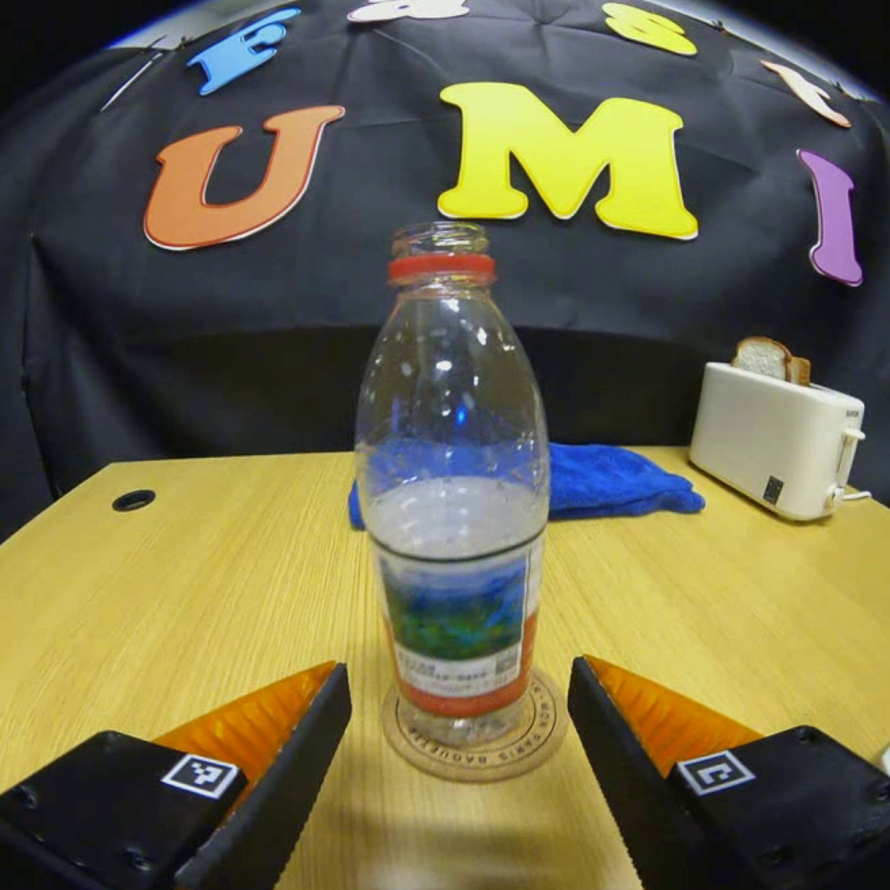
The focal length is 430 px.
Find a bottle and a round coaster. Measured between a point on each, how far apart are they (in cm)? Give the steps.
Bottle: at (447, 416), depth ≈ 10.5 cm
Round coaster: at (496, 760), depth ≈ 15.0 cm
Difference across the image ≈ 14.8 cm
Depth difference = 15.0 − 10.5 = 4.5 cm
Straight-line distance = √(difference across the image² + depth difference²) = √(14.8² + 4.5²) = 15.5 cm
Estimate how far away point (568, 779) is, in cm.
14.0
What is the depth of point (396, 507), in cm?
11.2
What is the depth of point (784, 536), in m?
0.326
